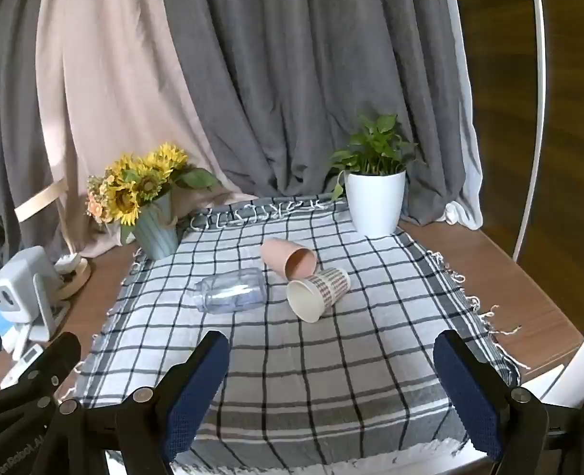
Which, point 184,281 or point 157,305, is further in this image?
point 184,281

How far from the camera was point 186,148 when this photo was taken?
73.8 centimetres

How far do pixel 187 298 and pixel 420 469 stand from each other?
59.2 cm

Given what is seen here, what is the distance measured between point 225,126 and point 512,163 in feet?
2.242

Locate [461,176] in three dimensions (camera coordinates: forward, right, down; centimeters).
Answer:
(61.7, 40.2, -15.4)

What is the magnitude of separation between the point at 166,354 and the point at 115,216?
0.330m

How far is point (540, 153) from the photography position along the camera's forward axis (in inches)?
15.09

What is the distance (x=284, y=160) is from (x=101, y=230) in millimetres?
660

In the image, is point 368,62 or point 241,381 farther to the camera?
point 368,62

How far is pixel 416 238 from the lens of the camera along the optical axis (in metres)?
0.647

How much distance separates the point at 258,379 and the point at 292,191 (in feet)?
1.808

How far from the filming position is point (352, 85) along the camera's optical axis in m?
0.639

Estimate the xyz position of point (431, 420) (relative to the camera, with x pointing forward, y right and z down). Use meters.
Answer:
(0.296, 0.174, 0.236)

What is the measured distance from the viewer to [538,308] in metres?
0.381

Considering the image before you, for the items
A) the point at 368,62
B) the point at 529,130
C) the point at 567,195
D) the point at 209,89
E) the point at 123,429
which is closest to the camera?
the point at 123,429

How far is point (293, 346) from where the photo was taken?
42.5 centimetres

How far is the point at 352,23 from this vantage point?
21.31 inches

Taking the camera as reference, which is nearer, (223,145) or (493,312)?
(493,312)

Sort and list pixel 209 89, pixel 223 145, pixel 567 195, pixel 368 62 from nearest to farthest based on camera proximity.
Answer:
pixel 567 195 < pixel 368 62 < pixel 209 89 < pixel 223 145

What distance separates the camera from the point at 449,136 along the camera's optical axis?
0.573m

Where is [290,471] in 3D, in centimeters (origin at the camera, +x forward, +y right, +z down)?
(37.9, -1.8, 38.6)

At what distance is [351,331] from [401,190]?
1.132 ft

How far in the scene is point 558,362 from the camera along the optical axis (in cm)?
30.0
